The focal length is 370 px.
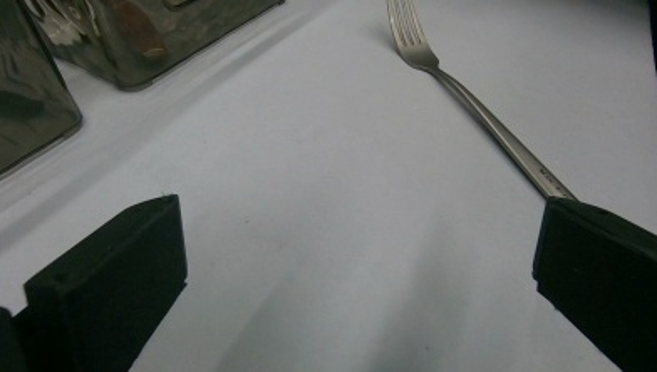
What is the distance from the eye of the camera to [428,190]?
0.167 metres

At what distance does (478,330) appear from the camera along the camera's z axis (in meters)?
0.128

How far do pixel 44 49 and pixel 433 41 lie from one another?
22.5 centimetres

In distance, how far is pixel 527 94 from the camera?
8.85 inches

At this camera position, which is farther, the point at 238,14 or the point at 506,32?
the point at 506,32

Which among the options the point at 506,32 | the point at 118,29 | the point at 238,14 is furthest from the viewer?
the point at 506,32

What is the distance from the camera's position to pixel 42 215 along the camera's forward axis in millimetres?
141

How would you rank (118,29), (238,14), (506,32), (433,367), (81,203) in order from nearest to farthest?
(433,367), (81,203), (118,29), (238,14), (506,32)

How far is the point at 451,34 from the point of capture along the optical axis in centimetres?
26.7

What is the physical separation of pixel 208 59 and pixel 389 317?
0.580 feet

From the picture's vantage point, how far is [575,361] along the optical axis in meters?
0.124

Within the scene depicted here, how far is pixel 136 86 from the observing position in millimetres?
190

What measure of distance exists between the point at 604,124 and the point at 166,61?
0.253m

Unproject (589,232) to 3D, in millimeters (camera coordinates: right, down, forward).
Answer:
(50, 9, 70)

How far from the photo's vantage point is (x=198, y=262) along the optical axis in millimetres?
135

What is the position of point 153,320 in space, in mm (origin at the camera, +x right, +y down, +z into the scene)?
(-36, 28, 74)

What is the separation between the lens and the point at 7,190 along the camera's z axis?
0.480 feet

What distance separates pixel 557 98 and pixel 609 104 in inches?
1.31

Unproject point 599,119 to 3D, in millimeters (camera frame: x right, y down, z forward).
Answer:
(161, -39, 215)

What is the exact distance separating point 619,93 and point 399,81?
0.484 feet

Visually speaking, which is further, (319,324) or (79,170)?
(79,170)

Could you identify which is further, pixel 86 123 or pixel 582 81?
pixel 582 81

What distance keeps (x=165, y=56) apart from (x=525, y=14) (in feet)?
0.929
